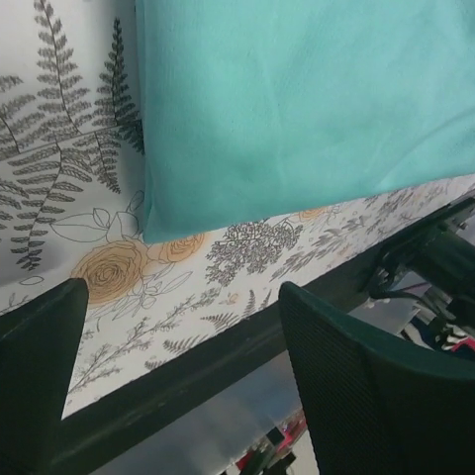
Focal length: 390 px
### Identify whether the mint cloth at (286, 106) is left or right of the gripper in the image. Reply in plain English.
For the mint cloth, it's right.

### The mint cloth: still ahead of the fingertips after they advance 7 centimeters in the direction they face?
no

